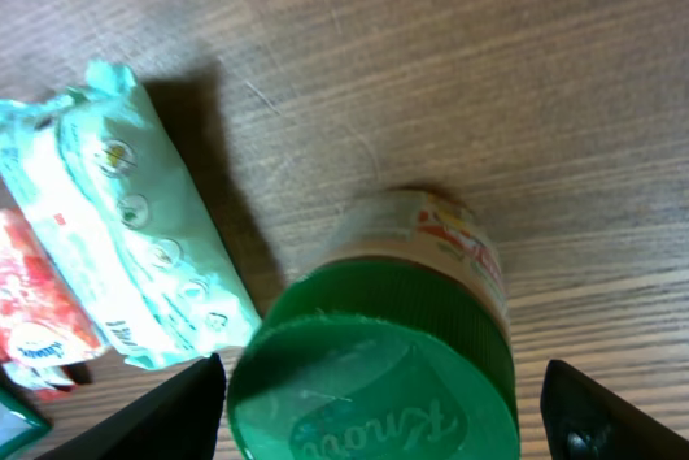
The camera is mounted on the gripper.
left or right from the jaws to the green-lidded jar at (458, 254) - Right
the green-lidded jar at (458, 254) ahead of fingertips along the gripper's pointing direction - 1 in
